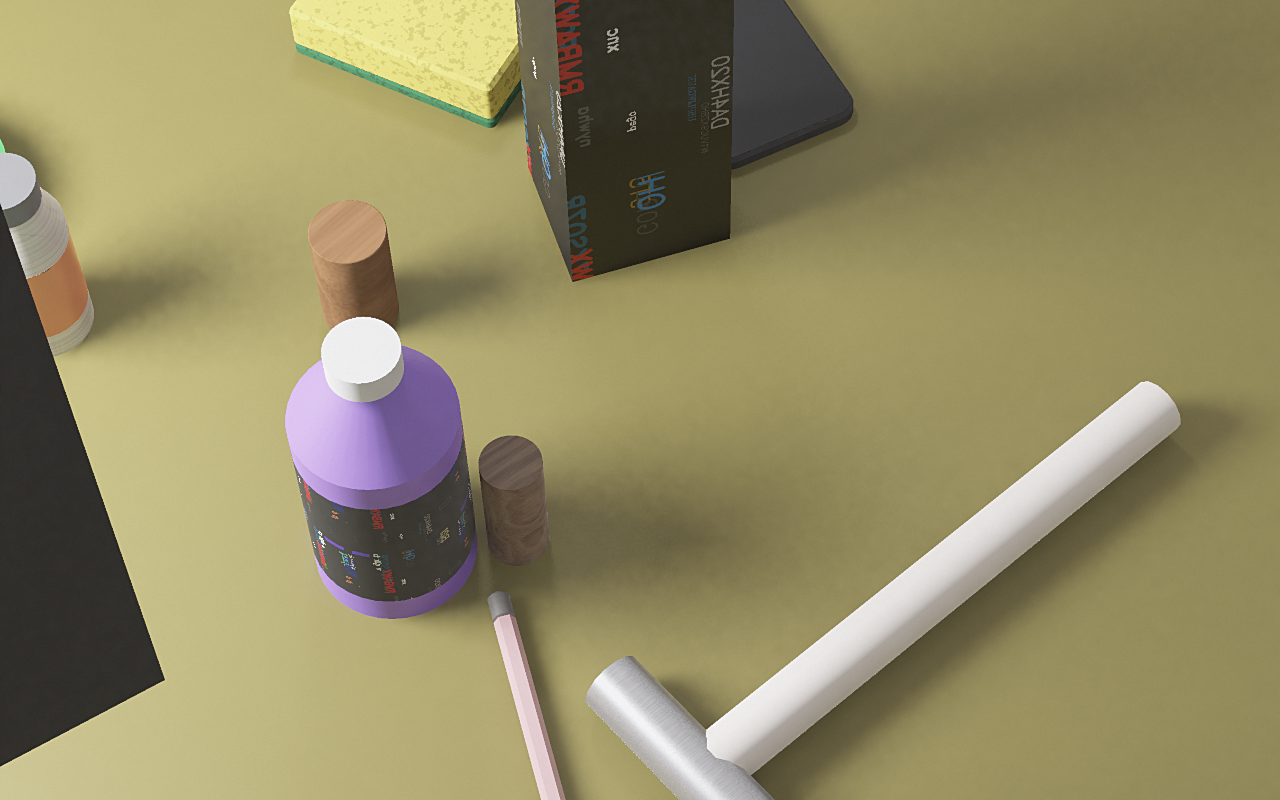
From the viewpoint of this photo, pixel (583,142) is forty-six inches away.
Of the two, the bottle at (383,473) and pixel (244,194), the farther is pixel (244,194).
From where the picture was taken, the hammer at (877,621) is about forty-four inches away.
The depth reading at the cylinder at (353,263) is forty-seven inches.
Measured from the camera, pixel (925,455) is forty-seven inches away.
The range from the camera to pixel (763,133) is fifty inches.
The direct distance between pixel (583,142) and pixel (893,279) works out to seven inches.
